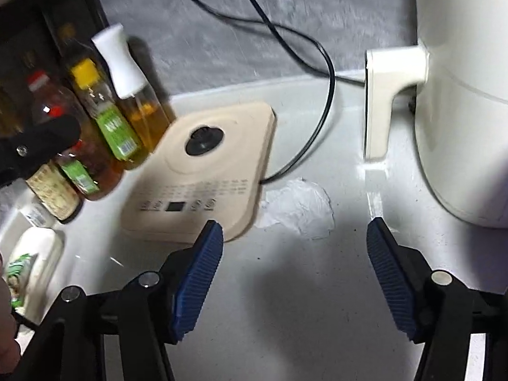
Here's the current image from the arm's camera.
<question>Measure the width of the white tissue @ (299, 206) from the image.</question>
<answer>I'd put it at 5.1 cm.</answer>
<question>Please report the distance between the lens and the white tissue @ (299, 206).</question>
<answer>The camera is 26.8 cm from the white tissue @ (299, 206).</answer>
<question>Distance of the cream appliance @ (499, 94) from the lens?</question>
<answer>It's about 14.2 cm away.</answer>
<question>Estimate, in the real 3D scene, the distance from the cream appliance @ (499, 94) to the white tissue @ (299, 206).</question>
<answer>Approximately 19.6 cm.</answer>
